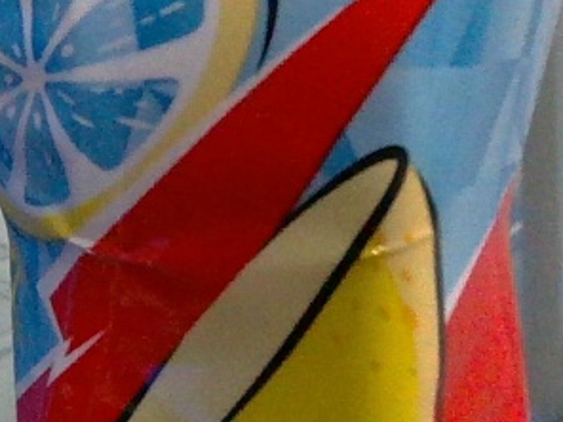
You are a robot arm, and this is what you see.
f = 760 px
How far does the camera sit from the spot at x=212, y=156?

2.3 inches

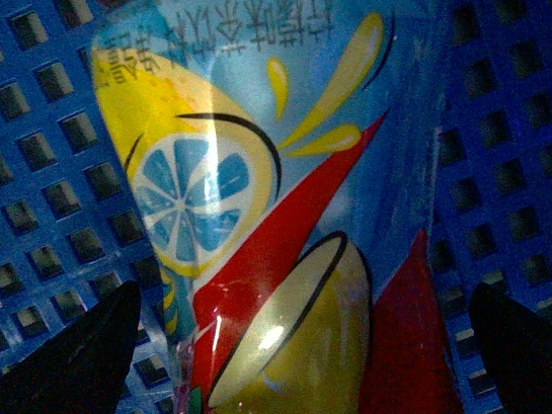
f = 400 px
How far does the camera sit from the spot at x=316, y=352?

2.4 inches

